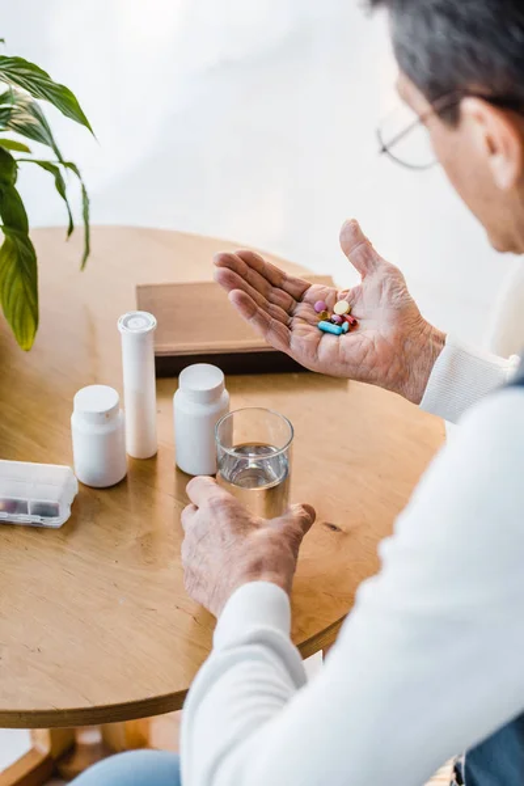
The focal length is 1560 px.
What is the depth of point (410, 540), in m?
0.934
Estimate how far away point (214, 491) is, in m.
1.218
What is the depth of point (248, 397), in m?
1.413
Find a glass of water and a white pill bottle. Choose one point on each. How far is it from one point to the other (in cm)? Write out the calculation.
Glass of water: at (256, 459), depth ≈ 122.2 cm
White pill bottle: at (198, 417), depth ≈ 127.5 cm
Difference in the image plane ≈ 5.7 cm
Depth difference = 127.5 - 122.2 = 5.3 cm
Distance = √(difference in the image plane² + depth difference²) = √(5.7² + 5.3²) = 7.8 cm
